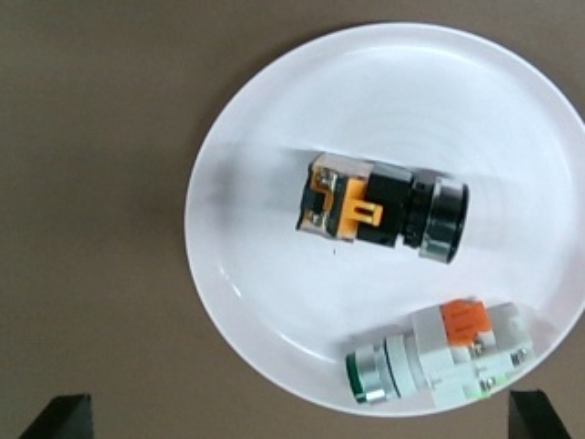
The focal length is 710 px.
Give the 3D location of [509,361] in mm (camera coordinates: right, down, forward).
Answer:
(94, 61, 305)

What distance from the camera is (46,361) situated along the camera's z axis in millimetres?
366

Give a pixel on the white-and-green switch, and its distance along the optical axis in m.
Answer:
(438,356), 0.307 m

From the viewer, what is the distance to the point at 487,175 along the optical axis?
12.18 inches

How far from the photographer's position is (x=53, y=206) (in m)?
0.335

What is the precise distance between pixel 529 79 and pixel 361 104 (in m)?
0.071

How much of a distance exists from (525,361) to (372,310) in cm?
7.3

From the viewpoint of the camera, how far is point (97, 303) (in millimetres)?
352

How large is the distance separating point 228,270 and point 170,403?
85mm

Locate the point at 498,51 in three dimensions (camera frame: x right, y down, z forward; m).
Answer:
(0.084, -0.068, 0.277)

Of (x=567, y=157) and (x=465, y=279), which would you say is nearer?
(x=567, y=157)

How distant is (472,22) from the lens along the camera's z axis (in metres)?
0.289

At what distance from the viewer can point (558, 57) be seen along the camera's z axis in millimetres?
291

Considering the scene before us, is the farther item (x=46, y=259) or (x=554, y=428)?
(x=46, y=259)

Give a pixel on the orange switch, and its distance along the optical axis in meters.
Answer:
(372, 214), 0.283 meters

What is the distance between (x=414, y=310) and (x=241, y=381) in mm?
94

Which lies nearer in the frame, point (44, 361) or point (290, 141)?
point (290, 141)

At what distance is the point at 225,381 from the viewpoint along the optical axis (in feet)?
1.192

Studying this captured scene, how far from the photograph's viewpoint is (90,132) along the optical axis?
0.320 metres
